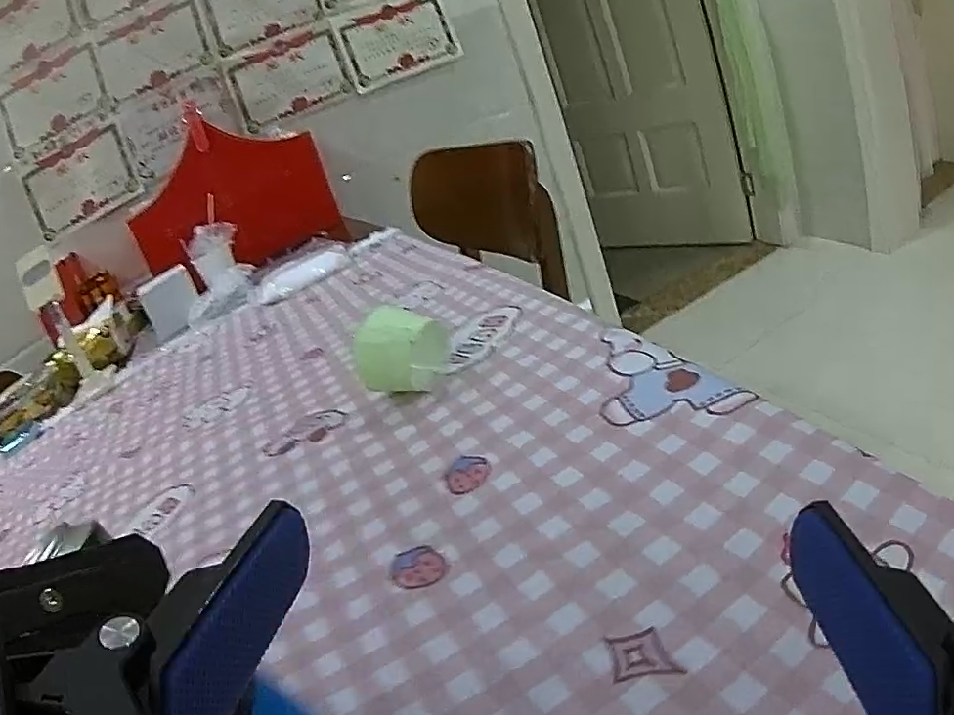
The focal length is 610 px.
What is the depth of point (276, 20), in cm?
112.7
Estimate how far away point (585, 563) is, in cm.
24.3
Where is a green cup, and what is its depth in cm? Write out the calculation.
Pixel: (401, 347)
Endpoints: (353, 340), (444, 363)
Size in pixels = √((444 - 353)² + (363 - 340)²) = 94 px
True size ≈ 6.5 cm
Depth = focal length × true size / size in pixels = 610 × 6.5 / 94 = 42.2 cm
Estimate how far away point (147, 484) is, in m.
0.416
